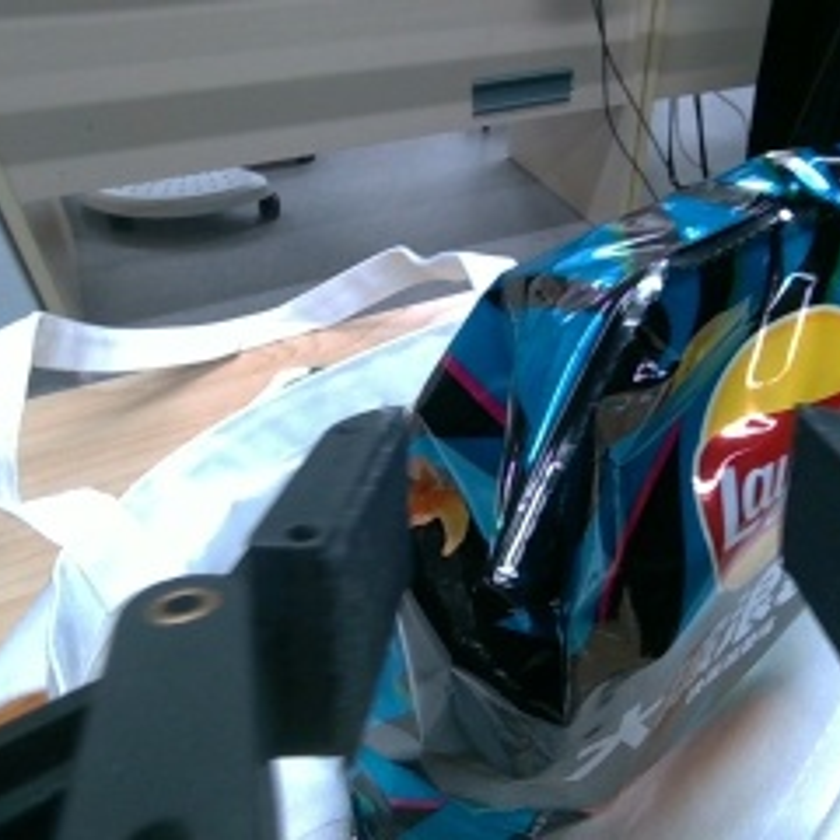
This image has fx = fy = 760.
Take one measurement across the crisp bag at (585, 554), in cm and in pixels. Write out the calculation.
True size ≈ 14.8 cm
Edges: (469, 799), (775, 154)
Size in pixels = √((775 − 469)² + (799 − 154)²) = 714 px
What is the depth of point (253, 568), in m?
0.07
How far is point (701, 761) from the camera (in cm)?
21.1
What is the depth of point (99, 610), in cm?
22.1
